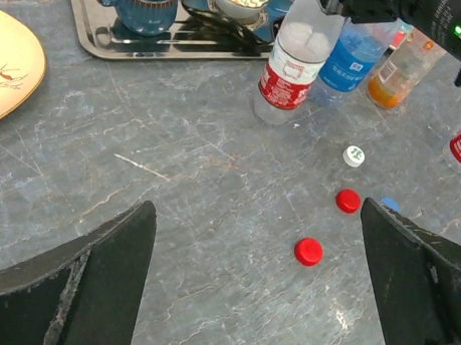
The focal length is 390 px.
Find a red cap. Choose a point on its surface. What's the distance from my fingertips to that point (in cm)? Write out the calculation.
Where the fingertips would meet: pixel (258, 210), depth ≈ 14.9 cm
Red cap: pixel (307, 250), depth ≈ 45.1 cm
Ahead = object depth - fingertip depth = 45.1 - 14.9 = 30.2 cm
Right of the fingertips ≈ 5.3 cm
Down from the fingertips ≈ 8.3 cm
Distance = √(ahead² + right² + down²) = √(30.2² + 5.3² + 8.3²) = 31.8 cm
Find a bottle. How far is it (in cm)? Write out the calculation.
Position in the image: (309, 32)
Opposite edges: (273, 47), (317, 71)
Span in pixels = √((317 - 273)² + (71 - 47)²) = 50 px
Actual span ≈ 5.7 cm
Distance = focal length × actual span / span in pixels = 390 × 5.7 / 50 = 44.5 cm
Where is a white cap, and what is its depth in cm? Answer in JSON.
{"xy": [354, 154], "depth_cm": 56.4}
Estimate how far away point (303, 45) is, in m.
0.420
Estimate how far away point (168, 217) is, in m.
0.425
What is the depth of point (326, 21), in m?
0.404
